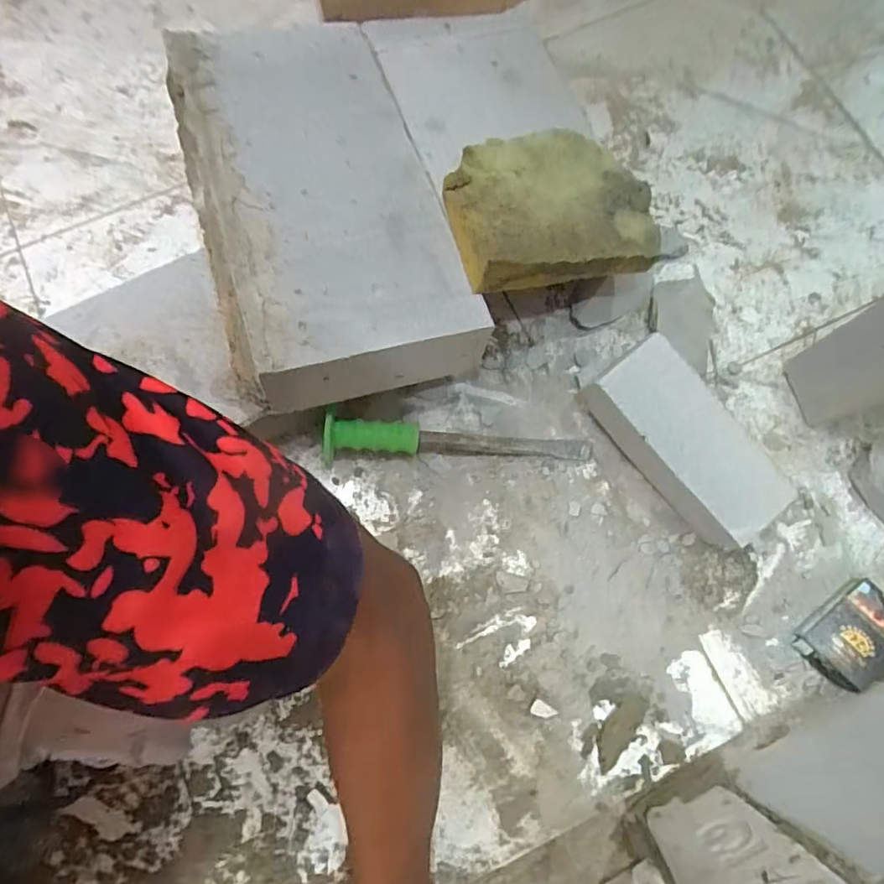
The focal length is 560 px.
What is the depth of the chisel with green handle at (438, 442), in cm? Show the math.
Opposite edges: (320, 444), (585, 442)
Physical size ≈ 27.6 cm
Apparent size = √((585 − 320)² + (444 − 442)²) = 265 px
Depth = focal length × physical size / apparent size = 560 × 27.6 / 265 = 58.3 cm
